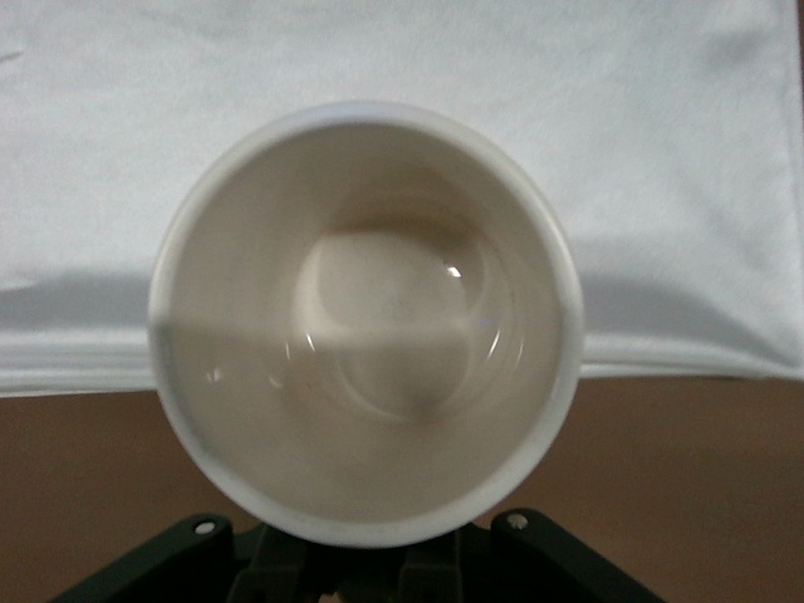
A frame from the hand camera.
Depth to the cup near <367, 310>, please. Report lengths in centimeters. About 19.6 centimeters.
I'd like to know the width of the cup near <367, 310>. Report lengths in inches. About 4.0 inches.
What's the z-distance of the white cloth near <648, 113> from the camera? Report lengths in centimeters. About 22.4 centimeters.
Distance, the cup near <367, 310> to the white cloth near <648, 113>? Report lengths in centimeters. About 16.0 centimeters.
